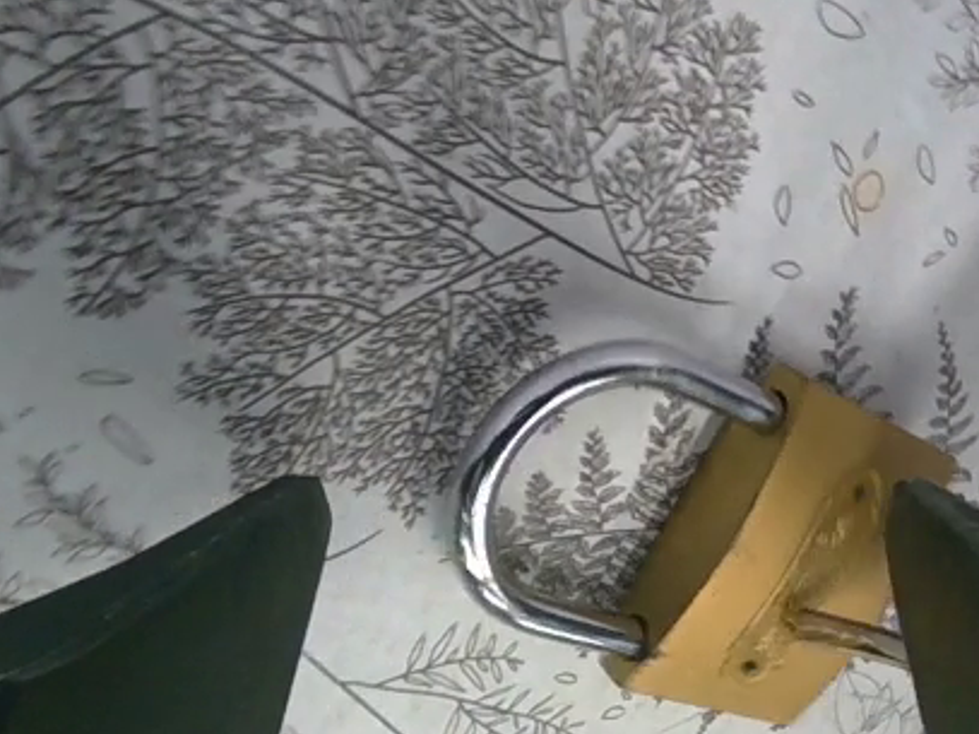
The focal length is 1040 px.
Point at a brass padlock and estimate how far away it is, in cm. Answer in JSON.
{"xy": [761, 598], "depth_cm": 19.1}
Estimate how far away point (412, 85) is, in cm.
14.3
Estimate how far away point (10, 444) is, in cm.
13.5
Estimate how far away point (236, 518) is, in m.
0.123
